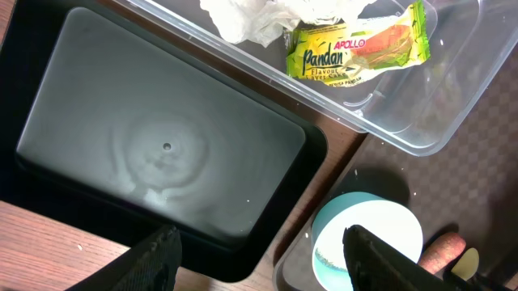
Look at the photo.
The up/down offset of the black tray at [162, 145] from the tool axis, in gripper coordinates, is 4.6 centimetres down.
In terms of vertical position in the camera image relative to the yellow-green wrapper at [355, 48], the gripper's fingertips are further down.
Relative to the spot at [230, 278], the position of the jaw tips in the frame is higher.
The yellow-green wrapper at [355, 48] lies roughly 21.9 centimetres from the fingertips.
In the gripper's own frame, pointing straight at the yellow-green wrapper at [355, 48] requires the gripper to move up.
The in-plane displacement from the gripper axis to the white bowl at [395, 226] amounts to 14.9 centimetres right and 13.5 centimetres down.
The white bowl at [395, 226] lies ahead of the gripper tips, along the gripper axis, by 14.9 centimetres.
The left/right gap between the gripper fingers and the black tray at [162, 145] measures 10.0 centimetres left.
